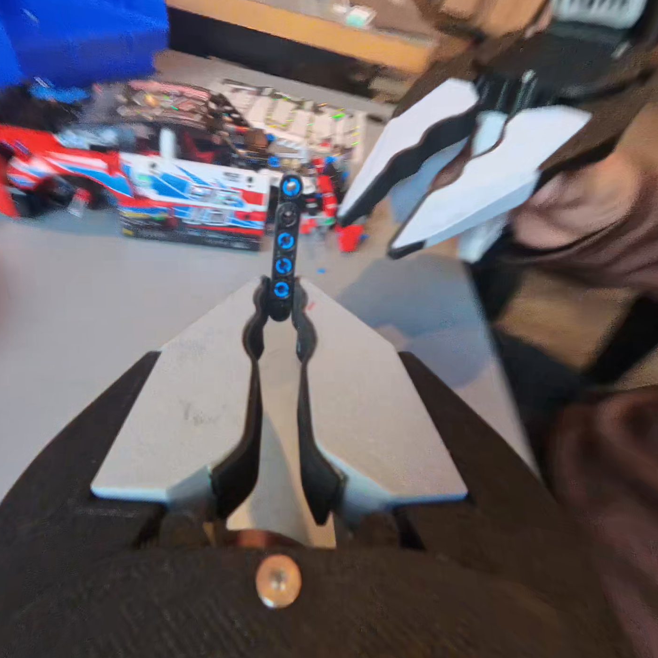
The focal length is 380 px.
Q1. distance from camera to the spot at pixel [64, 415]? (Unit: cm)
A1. 16.4 centimeters.

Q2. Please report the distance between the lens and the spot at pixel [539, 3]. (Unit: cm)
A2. 437.1 centimeters.

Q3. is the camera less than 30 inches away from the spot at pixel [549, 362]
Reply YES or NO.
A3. YES.

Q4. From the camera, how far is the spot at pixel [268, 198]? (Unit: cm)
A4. 26.5 centimeters.

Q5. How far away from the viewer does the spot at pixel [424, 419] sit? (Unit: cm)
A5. 8.1 centimeters.

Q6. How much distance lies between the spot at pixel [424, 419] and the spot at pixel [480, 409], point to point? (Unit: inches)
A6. 6.7 inches.

